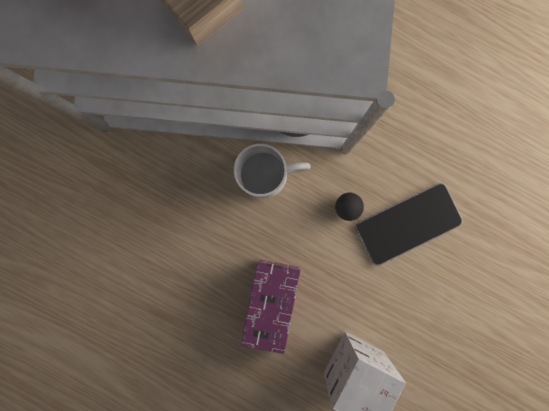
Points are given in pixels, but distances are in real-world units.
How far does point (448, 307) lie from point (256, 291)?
0.315 metres

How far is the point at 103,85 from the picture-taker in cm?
76.4

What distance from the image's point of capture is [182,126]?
104.9 cm

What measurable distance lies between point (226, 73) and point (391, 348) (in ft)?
1.985

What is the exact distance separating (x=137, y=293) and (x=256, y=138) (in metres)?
0.311

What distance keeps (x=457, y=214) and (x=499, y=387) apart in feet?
0.945

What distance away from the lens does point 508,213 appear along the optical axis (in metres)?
1.051

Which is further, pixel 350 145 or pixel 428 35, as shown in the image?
pixel 428 35

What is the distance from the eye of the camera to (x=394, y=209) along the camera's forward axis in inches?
41.23

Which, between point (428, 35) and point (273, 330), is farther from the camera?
point (428, 35)

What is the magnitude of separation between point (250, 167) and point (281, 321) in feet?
0.819

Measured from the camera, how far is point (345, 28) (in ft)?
2.021

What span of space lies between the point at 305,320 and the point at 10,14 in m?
0.635

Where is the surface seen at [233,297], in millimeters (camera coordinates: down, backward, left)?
(147, -1058, 66)

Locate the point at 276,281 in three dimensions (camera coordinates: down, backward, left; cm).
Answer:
(11.4, -98.9, -0.3)

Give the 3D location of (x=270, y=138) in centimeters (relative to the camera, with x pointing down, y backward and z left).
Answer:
(-10.6, -104.5, 0.7)

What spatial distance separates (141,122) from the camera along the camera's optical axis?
1050 mm

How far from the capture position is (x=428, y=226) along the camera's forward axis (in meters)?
1.046

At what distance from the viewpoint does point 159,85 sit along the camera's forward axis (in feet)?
2.502

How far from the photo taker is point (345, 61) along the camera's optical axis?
0.615 meters
